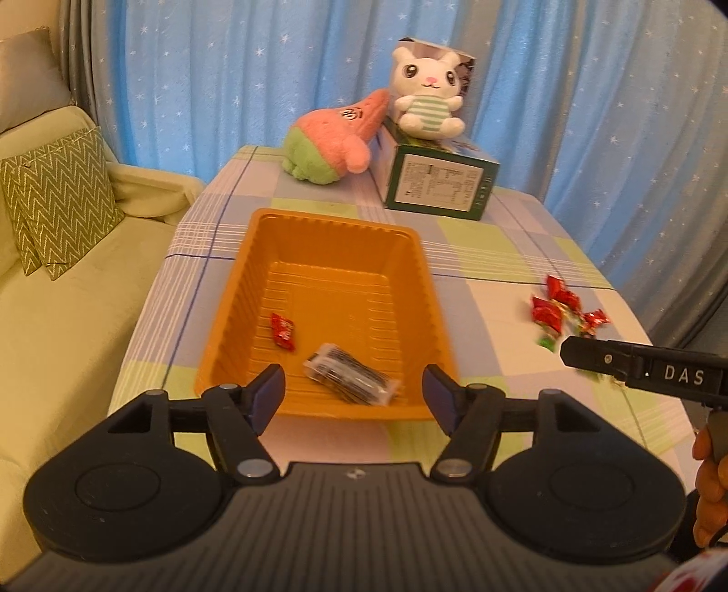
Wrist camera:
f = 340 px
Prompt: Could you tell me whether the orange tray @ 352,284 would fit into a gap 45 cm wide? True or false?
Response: true

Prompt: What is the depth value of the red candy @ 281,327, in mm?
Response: 348 mm

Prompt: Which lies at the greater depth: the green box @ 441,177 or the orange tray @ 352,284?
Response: the green box

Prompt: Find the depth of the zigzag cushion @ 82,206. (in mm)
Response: 801 mm

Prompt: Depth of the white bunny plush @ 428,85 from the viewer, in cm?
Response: 51.0 cm

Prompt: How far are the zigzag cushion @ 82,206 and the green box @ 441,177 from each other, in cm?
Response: 105.1 cm

